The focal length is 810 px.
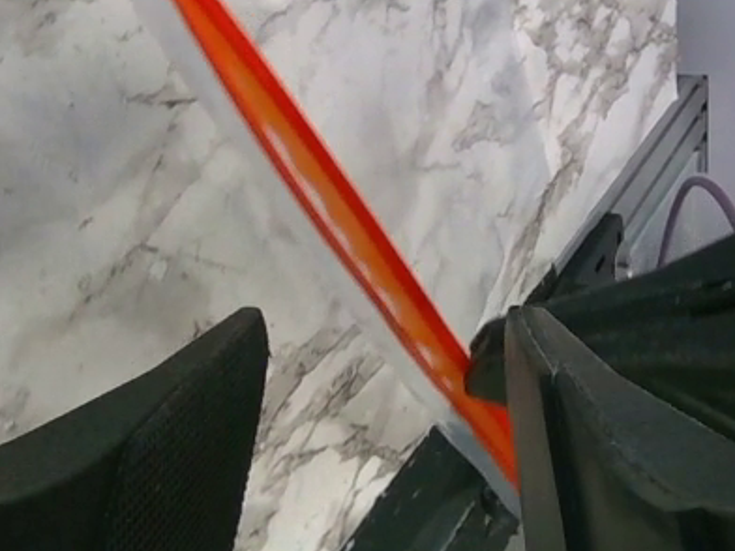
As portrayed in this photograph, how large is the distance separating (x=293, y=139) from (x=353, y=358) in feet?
0.59

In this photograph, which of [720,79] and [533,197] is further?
[720,79]

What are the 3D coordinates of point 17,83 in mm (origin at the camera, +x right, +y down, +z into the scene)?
(-76, -42, 179)

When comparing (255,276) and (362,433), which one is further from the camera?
(362,433)

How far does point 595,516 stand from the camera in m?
0.07

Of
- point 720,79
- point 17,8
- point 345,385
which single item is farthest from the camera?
point 720,79

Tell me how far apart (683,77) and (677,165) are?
0.08 meters

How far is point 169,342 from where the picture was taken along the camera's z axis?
9.06 inches

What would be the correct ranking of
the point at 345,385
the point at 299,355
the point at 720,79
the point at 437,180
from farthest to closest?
the point at 720,79, the point at 437,180, the point at 345,385, the point at 299,355

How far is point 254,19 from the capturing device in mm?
232

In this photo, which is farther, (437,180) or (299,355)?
(437,180)

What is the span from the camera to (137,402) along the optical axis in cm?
10.0

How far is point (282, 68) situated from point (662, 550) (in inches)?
8.36

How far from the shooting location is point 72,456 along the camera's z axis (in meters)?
0.08

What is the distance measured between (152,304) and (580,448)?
0.16 m

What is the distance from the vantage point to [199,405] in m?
0.10

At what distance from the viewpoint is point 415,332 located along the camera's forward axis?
0.527 ft

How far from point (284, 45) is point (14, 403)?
0.12 meters

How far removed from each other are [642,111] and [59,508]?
1.785ft

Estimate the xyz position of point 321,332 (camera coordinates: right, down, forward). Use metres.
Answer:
(-0.015, 0.019, 0.287)

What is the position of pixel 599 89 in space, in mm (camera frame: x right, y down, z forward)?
(139, -112, 472)

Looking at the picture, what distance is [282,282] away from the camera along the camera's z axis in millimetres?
265

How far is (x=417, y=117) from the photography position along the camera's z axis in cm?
31.2
